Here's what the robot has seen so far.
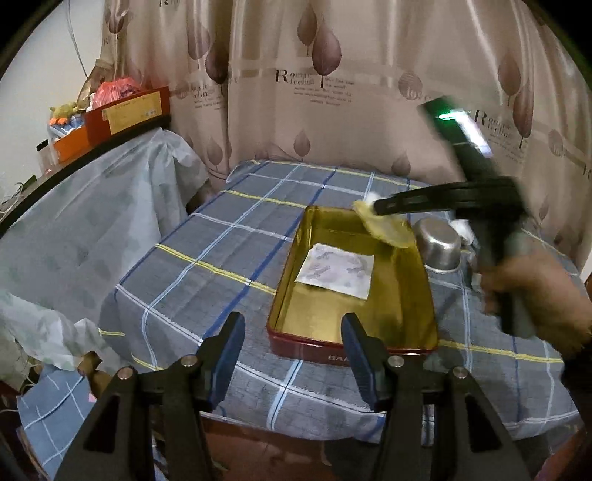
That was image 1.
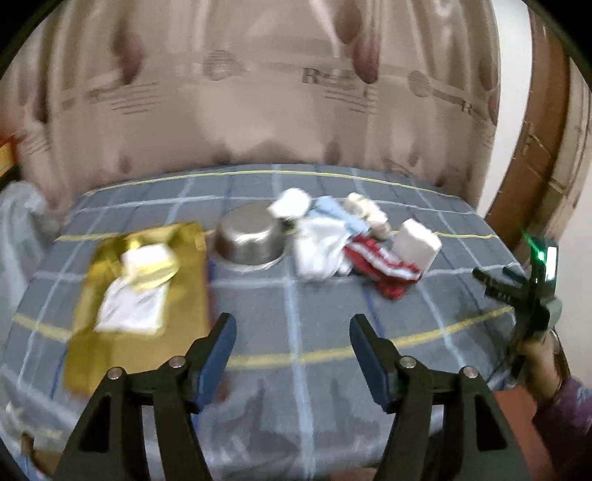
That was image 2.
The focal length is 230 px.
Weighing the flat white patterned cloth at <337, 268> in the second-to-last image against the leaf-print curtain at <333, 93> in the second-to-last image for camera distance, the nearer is the flat white patterned cloth.
